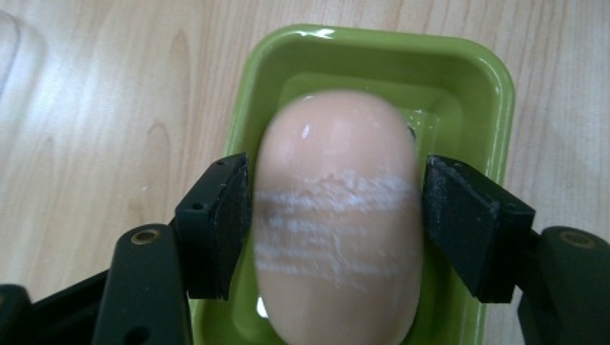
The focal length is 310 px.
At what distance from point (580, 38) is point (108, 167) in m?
0.23

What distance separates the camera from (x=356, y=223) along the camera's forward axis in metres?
0.08

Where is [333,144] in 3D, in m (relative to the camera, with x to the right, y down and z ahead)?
(0.007, -0.007, 0.081)

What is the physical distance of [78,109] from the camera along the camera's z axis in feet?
0.56

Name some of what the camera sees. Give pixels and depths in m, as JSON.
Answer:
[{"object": "pink sausage", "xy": [335, 209], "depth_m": 0.078}, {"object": "green tray", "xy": [497, 92], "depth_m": 0.095}]

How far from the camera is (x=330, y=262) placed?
78 millimetres

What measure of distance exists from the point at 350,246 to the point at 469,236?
0.03m

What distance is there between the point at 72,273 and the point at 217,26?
0.486 ft

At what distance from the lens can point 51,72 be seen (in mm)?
179

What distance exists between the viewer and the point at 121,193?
160 millimetres

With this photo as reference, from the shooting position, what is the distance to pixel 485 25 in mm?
136

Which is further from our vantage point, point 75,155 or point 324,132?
point 75,155

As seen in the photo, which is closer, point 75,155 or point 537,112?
point 537,112

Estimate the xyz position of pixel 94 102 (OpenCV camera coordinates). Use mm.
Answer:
(-116, -39, 171)

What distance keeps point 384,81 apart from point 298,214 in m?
0.07

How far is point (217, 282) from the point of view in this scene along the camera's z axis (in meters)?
0.07

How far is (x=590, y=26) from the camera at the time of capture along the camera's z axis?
0.13 m

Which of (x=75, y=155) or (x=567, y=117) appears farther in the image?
(x=75, y=155)
